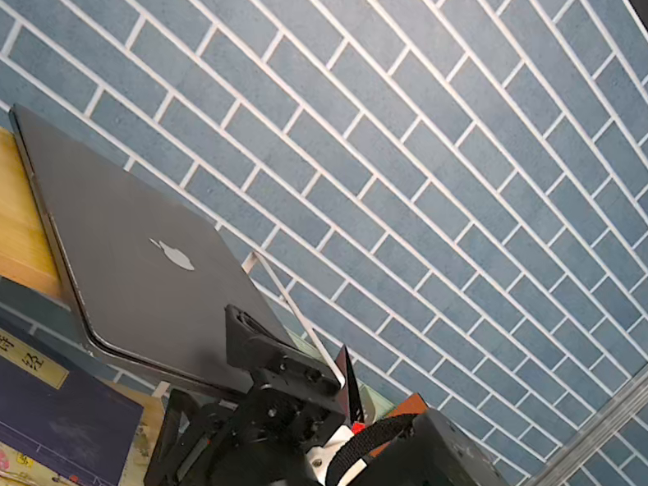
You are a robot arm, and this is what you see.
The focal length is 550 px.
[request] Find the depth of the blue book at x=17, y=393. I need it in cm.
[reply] It's about 42.6 centimetres away.
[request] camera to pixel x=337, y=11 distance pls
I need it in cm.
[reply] The depth is 66.4 centimetres.
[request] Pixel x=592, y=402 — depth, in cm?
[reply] It's roughly 98.9 centimetres from the lens.
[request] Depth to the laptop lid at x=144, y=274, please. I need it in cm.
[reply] Roughly 31.0 centimetres from the viewpoint.
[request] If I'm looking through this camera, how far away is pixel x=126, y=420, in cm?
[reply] Estimated at 49.5 centimetres.
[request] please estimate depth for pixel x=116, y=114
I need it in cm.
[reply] About 63.8 centimetres.
